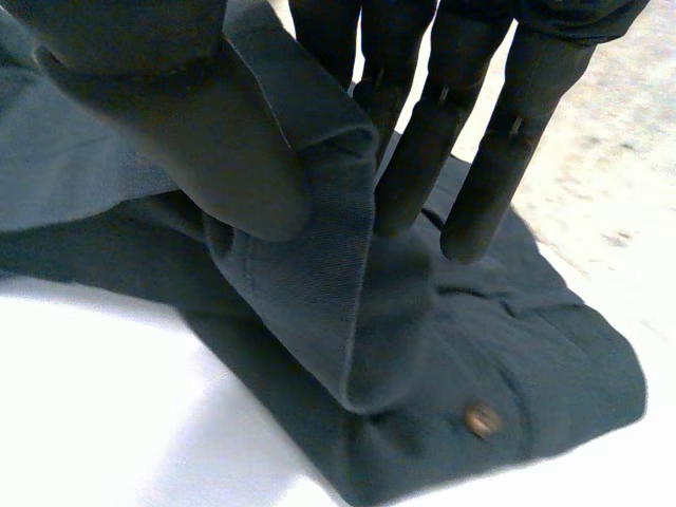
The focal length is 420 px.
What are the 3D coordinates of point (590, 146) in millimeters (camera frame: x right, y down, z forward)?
(364, -147, 585)

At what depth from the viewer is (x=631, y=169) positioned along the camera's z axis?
561 millimetres

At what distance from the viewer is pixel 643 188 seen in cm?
55.7

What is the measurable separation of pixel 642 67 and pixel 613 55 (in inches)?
1.54

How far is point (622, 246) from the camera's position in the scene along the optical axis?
586 millimetres

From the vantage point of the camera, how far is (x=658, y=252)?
56.1 centimetres

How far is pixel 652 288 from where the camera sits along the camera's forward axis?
1.887 feet

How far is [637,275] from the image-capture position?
58.2cm

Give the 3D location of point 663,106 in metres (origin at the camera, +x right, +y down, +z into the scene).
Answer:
(0.421, -0.184, 0.526)

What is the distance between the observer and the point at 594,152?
0.58m

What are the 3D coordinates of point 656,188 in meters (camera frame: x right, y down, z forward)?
(0.429, -0.082, 0.549)

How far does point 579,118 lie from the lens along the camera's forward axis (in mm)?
587

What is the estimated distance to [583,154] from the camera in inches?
23.31
